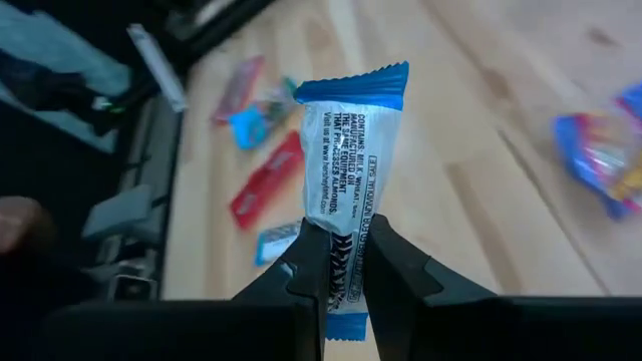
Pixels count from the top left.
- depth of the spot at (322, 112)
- 8.3 cm
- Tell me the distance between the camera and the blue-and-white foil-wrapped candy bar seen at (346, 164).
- 8.4 cm
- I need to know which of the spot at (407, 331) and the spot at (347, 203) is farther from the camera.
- The spot at (347, 203)
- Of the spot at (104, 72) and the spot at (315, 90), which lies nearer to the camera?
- The spot at (315, 90)
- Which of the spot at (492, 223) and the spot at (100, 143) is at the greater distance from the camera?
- The spot at (100, 143)
